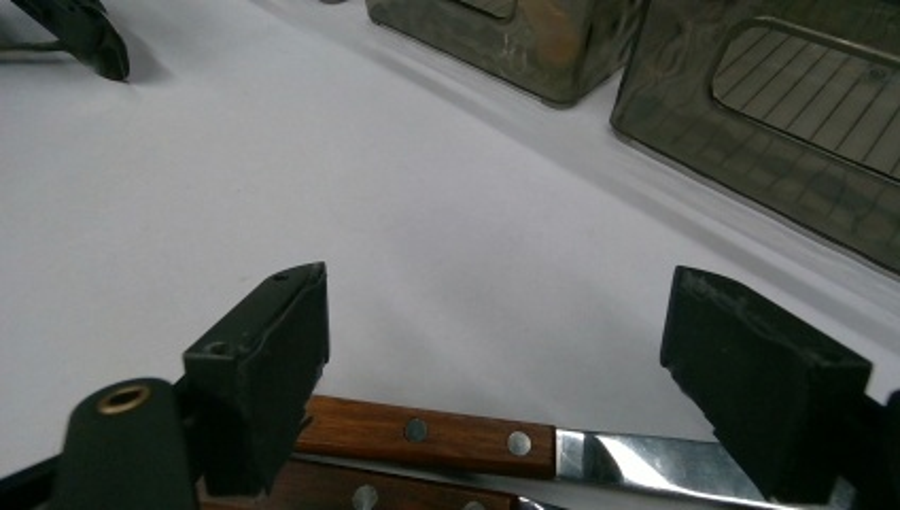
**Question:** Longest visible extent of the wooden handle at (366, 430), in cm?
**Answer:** 6.4 cm end to end.

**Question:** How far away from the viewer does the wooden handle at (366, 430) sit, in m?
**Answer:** I'd estimate 0.120 m.

